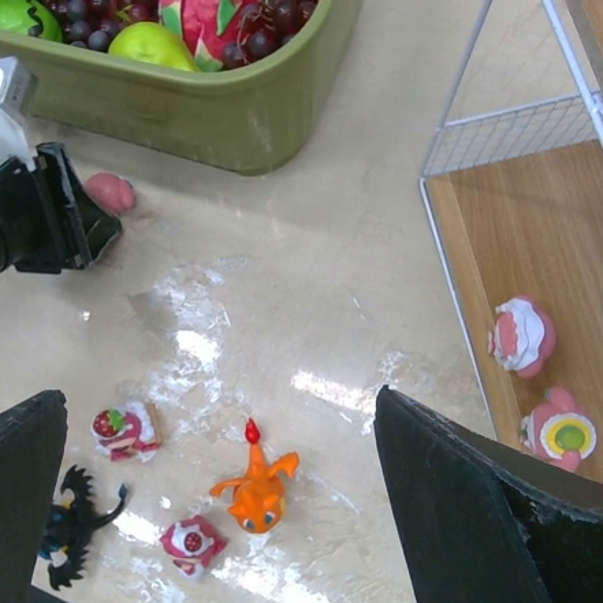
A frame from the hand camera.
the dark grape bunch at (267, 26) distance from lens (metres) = 0.40
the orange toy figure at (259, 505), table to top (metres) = 0.06
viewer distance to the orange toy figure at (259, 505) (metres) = 0.39
